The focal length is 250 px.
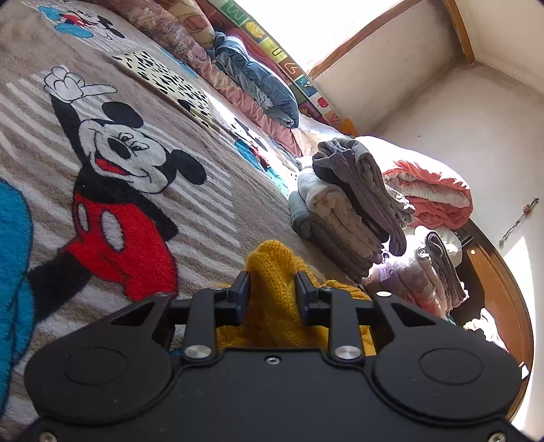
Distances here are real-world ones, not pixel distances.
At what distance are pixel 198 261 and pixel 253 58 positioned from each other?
124.3 cm

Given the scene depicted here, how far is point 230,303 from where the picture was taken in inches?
3.99

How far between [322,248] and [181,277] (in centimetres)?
34.2

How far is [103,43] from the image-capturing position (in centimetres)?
32.7

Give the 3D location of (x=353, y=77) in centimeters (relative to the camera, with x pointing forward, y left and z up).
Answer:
(155.8, -57.5, 101.9)

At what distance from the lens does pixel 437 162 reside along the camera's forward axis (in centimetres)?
96.5

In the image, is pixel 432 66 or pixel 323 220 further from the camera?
pixel 432 66

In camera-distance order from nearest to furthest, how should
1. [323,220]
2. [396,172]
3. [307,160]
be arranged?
[323,220]
[396,172]
[307,160]

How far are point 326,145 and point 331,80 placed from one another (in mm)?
1405

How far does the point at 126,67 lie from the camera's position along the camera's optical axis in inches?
12.84

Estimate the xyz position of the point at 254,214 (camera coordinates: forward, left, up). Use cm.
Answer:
(34.4, 2.5, 0.6)

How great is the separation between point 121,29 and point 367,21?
1.582m

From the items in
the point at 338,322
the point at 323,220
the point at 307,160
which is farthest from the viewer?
the point at 307,160

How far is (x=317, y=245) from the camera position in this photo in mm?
466

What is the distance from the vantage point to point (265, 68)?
3.484 ft

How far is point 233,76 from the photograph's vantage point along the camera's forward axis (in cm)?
95.1

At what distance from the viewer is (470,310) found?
0.866m

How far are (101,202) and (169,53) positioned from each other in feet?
2.912

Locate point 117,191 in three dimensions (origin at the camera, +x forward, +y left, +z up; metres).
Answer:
(0.160, 0.115, 0.020)

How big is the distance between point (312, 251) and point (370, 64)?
1723mm

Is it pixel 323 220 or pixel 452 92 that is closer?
pixel 323 220

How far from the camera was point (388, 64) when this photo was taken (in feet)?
5.032

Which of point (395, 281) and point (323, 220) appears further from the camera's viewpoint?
point (395, 281)
